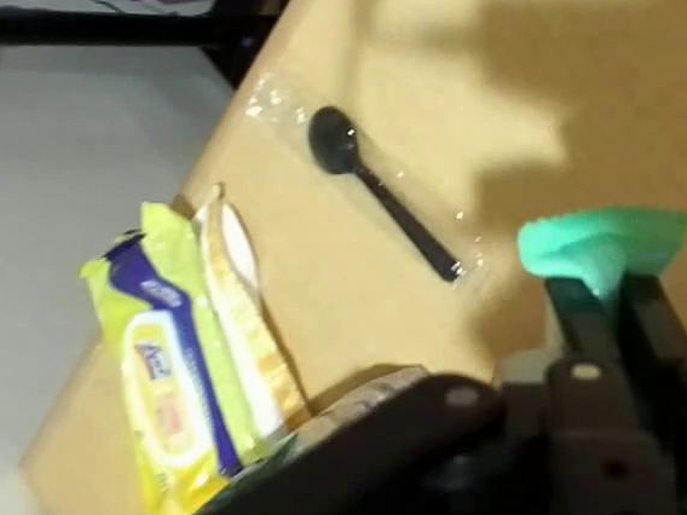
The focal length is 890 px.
what is distance of the wrapped black spoon at pixel (396, 209) to the camera
[cm] No need to be exact. Say it as you would aloud.
fifty-four centimetres

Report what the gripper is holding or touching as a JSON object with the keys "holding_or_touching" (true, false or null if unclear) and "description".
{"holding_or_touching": null, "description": "a teal-green piece at the ends of the black fingers, which may be a held object or part of the gripper"}

Depth estimate for the yellow wipes pack at pixel (165, 383), please. [cm] No need to be exact. Say it as you would aloud.
sixty-six centimetres

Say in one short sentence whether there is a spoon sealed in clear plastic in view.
Yes, there is a spoon in a clear plastic wrapper.

Please tell me the depth of the surface at (61, 207) as seen from the camera. [cm] No need to be exact. Say it as you would aloud.
one hundred sixteen centimetres

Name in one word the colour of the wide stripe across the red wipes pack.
Yellow-green

